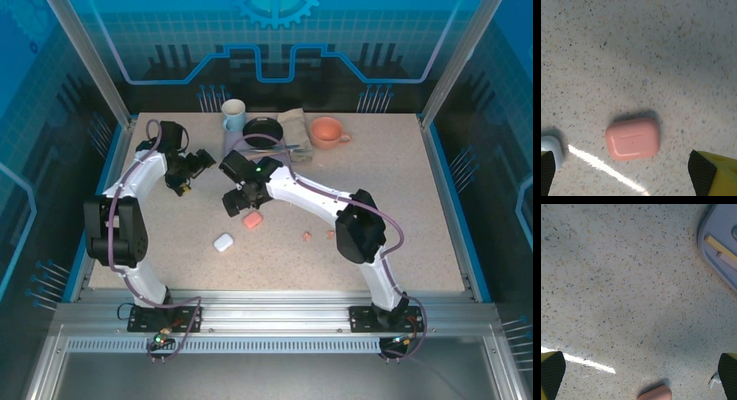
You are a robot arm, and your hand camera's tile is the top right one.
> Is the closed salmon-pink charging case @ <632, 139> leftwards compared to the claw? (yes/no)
No.
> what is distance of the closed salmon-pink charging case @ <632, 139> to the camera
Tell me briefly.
The distance from the camera to the closed salmon-pink charging case @ <632, 139> is 17.2 cm.
